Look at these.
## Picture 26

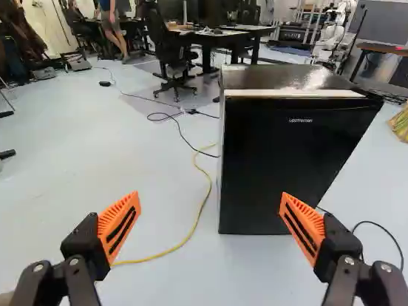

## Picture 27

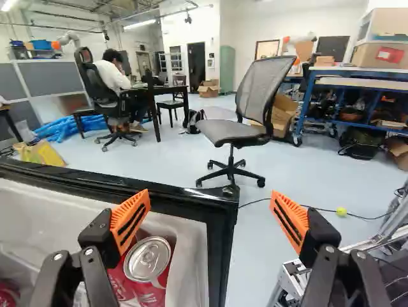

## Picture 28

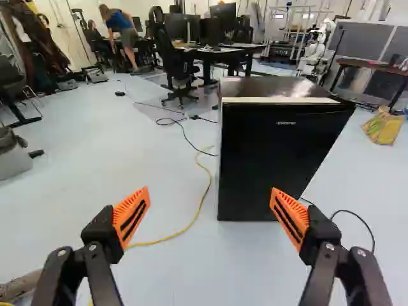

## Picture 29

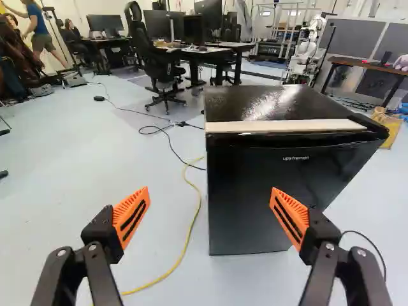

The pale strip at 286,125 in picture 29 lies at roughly 0.40 m from the camera.
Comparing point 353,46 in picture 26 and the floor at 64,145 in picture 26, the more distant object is point 353,46 in picture 26.
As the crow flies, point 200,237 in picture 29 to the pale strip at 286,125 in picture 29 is 0.82 m.
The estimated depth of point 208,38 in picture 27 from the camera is 6.19 m.
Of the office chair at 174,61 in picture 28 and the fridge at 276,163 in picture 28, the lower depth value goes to the fridge.
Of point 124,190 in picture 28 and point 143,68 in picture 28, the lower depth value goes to point 124,190 in picture 28.
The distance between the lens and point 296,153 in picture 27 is 2.04 m.
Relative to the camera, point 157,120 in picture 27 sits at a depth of 2.24 m.
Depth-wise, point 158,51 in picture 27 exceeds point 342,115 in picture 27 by 5.37 m.
